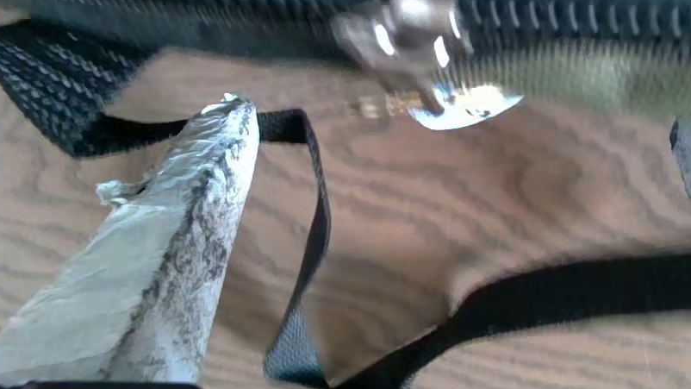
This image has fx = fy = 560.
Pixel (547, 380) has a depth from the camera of 22.8 cm.
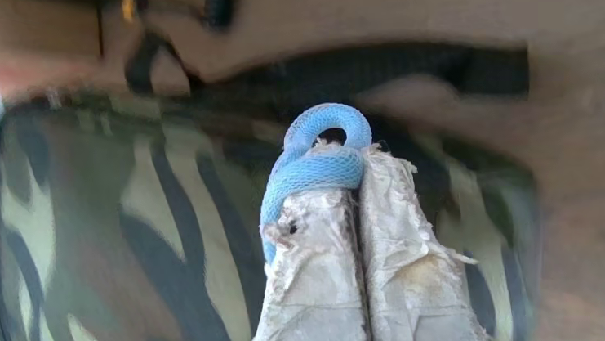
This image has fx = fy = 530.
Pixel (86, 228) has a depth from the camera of 29.9 cm.
